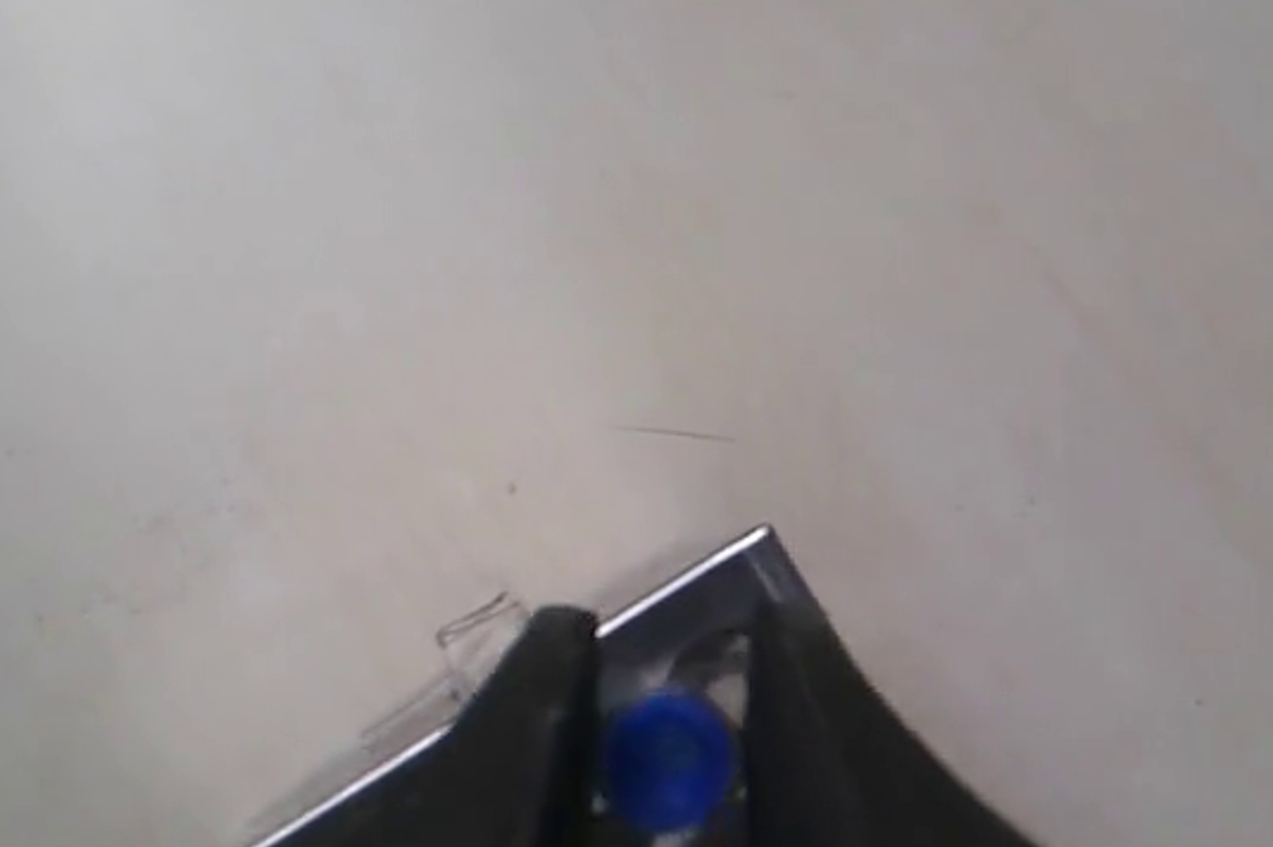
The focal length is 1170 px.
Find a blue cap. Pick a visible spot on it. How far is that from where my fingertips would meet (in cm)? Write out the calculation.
Where the fingertips would meet: pixel (677, 689), depth ≈ 12.0 cm
Blue cap: pixel (667, 748), depth ≈ 12.0 cm
Ahead = object depth - fingertip depth = 12.0 - 12.0 = 0.0 cm
Right of the fingertips ≈ -0.1 cm
Down from the fingertips ≈ 0.6 cm
Distance = sqrt(ahead^2 + right^2 + down^2) = sqrt(0.0^2 + (-0.1)^2 + 0.6^2) = 0.6 cm
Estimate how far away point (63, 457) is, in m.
0.237
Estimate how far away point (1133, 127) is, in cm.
27.6
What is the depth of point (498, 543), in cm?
24.1
